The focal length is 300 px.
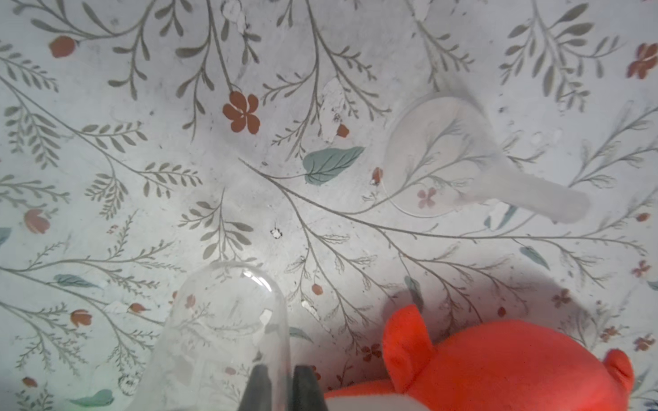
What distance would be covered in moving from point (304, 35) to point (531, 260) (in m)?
0.19

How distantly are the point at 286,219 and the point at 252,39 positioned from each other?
0.08 m

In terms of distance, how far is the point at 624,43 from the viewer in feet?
0.58

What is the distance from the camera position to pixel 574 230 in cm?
21.2

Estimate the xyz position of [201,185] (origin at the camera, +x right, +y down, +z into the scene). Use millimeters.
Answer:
(-66, -10, 147)

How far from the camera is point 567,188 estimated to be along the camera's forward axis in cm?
20.0

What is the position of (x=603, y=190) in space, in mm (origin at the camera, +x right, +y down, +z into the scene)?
(159, -8, 206)

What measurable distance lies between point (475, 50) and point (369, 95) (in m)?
0.06

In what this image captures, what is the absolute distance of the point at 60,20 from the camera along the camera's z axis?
0.11m

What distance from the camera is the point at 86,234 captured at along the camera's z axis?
13.9 cm

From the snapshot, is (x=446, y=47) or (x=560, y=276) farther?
(x=560, y=276)

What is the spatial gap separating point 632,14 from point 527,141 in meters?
0.07

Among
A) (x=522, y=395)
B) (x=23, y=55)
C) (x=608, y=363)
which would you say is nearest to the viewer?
(x=23, y=55)

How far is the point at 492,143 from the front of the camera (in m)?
0.18

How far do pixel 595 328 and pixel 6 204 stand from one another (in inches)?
14.78

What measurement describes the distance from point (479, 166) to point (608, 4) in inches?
3.41

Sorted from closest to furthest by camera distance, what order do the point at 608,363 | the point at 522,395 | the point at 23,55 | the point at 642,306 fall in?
the point at 23,55
the point at 522,395
the point at 608,363
the point at 642,306

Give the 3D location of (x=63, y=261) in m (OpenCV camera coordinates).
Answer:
(-0.141, 0.028, 0.140)

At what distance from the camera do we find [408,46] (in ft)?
0.50

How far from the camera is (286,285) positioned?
176 mm

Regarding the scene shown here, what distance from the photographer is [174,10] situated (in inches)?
4.80

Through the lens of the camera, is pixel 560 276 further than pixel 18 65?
Yes

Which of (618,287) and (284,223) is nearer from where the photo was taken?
(284,223)
